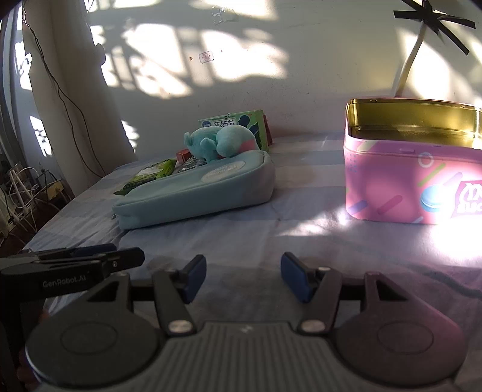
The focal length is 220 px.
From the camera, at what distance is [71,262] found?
11.9 cm

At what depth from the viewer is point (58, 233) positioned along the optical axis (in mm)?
345

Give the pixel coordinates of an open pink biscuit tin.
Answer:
(413,187)

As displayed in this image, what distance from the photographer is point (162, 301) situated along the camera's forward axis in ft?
0.225

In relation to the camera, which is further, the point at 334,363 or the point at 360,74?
the point at 360,74

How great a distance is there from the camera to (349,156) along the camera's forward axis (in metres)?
0.165

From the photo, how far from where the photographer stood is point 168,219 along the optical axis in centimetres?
25.1

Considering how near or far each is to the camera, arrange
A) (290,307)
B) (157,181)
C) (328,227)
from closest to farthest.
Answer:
(290,307)
(328,227)
(157,181)

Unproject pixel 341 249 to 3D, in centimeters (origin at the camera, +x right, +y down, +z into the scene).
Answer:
(7.3, 3.2, 15.9)

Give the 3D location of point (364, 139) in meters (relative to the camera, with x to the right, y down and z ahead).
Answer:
(0.089, -0.051, 0.147)

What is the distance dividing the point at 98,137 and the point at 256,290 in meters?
0.776

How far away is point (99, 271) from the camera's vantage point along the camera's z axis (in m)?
0.129

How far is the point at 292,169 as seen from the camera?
11.71 inches

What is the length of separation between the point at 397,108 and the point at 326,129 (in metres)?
0.164

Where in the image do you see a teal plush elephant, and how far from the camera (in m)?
(220, 143), 0.289 m

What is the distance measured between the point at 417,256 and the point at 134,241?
28.7 centimetres

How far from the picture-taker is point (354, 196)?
0.585 ft

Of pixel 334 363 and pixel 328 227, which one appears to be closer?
pixel 334 363
